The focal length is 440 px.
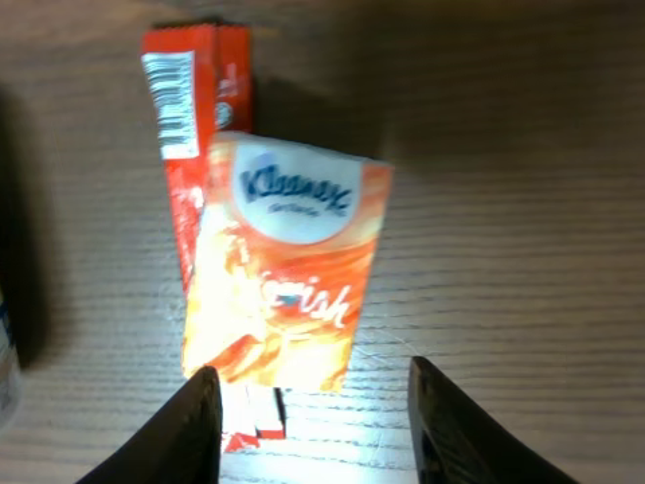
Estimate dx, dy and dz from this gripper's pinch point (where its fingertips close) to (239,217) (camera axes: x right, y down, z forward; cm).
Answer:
(-1.7, -4.1, 1.6)

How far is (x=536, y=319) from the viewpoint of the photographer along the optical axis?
0.16 meters

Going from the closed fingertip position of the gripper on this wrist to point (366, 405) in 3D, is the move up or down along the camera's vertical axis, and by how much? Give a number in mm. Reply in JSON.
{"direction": "down", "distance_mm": 30}

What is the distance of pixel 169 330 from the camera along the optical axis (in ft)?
0.54

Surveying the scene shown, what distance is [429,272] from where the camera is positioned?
157 millimetres

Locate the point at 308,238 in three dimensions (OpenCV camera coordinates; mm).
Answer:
(-4, -1, 112)

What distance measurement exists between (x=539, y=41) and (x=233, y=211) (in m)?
0.11

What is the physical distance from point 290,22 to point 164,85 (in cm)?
4.4

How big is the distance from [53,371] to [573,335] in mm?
202

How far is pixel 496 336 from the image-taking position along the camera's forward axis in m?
0.16

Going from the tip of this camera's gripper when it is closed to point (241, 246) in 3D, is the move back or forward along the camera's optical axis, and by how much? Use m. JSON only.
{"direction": "forward", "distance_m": 0.018}

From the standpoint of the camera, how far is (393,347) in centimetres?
16.5

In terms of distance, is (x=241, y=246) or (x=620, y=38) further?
(x=620, y=38)

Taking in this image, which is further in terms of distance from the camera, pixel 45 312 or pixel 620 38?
pixel 45 312

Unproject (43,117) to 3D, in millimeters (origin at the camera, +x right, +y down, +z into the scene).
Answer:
(-97, -43, 146)

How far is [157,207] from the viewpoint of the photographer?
0.15 meters

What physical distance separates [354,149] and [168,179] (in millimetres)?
61

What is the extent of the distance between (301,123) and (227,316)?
68mm

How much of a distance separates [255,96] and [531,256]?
4.29 inches

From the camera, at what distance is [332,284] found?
0.12 meters

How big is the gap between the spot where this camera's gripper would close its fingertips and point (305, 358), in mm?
28

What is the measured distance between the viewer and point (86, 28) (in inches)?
5.45

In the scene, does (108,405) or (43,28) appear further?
(108,405)

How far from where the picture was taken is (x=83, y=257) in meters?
0.16

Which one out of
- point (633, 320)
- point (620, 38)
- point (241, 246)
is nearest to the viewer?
point (241, 246)

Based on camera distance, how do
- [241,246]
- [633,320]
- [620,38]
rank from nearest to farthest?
1. [241,246]
2. [620,38]
3. [633,320]

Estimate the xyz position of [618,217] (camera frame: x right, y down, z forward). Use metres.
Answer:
(0.100, -0.008, 0.150)
